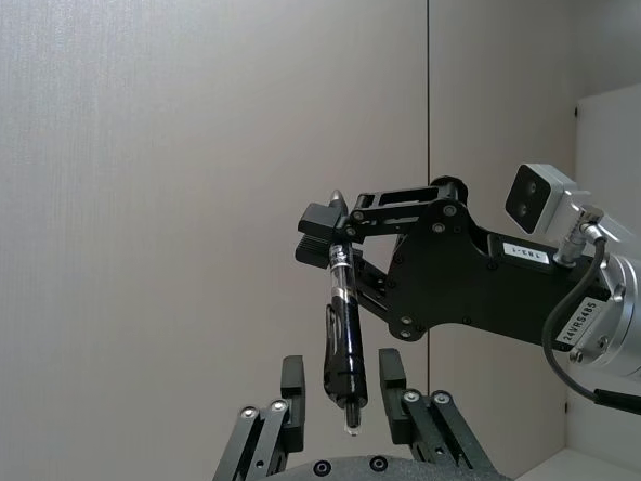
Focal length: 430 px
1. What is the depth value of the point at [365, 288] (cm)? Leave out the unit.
25.2
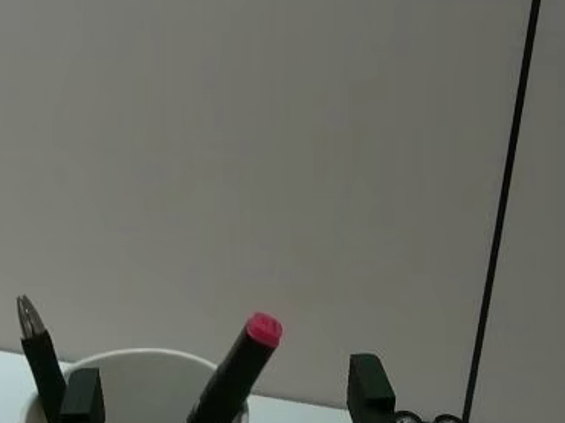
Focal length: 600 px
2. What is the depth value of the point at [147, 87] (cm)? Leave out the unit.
36.4
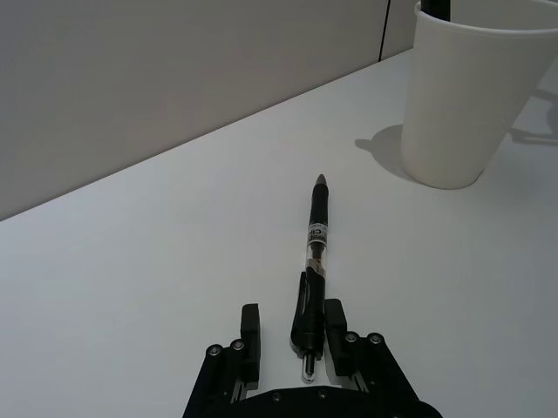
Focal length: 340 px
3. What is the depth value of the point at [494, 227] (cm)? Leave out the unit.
22.6
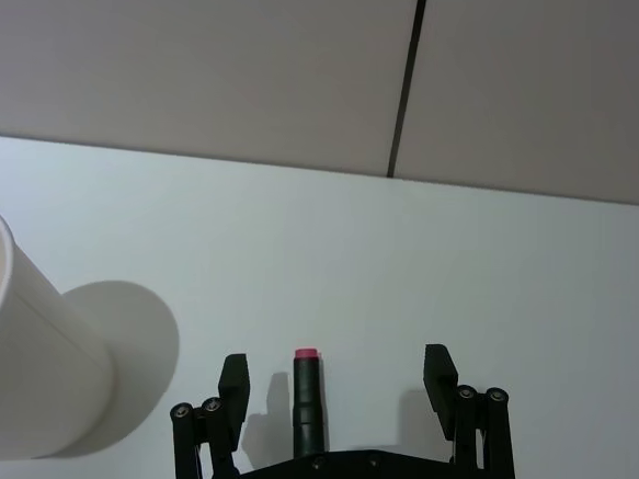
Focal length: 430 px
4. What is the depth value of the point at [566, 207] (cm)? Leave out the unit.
27.3
